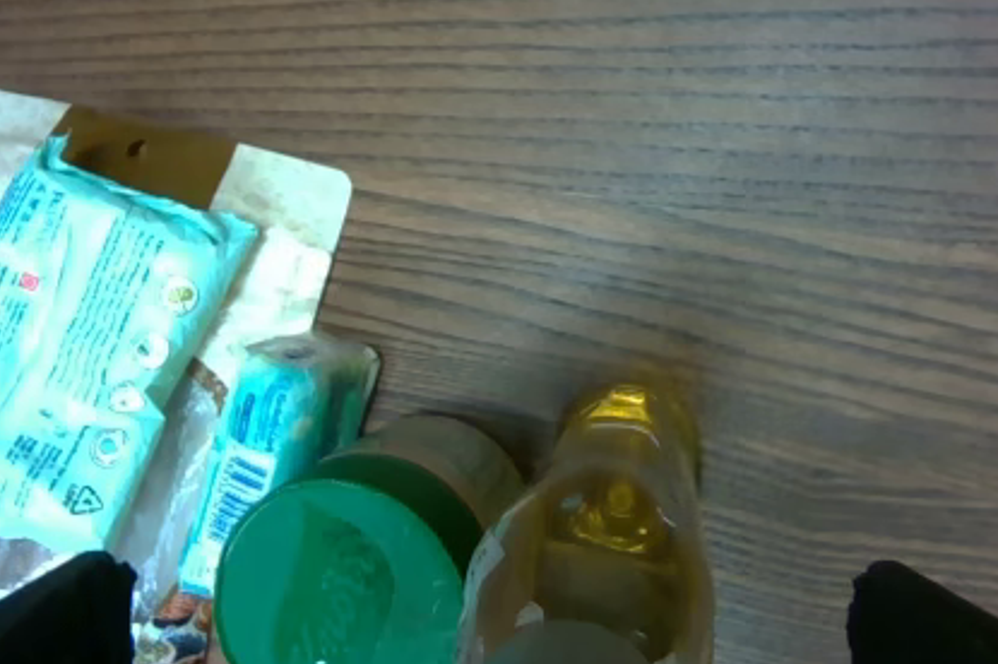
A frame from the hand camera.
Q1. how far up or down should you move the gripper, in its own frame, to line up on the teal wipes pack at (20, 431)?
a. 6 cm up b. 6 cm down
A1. b. 6 cm down

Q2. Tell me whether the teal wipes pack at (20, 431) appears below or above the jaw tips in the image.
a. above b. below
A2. a. above

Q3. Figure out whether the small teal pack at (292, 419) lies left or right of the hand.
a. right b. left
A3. b. left

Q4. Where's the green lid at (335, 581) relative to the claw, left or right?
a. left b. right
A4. a. left

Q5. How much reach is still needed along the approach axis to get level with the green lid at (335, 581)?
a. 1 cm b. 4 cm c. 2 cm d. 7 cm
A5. d. 7 cm

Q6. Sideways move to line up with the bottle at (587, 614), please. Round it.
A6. 1 cm to the right

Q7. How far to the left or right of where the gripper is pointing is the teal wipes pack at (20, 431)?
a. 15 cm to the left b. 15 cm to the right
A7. a. 15 cm to the left

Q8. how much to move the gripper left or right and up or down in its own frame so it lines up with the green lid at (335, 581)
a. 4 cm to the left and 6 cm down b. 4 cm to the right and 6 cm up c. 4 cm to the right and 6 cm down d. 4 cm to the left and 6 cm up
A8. a. 4 cm to the left and 6 cm down

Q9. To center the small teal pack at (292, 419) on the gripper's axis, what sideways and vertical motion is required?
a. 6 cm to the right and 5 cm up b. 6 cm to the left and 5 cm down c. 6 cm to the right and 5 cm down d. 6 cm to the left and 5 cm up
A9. b. 6 cm to the left and 5 cm down

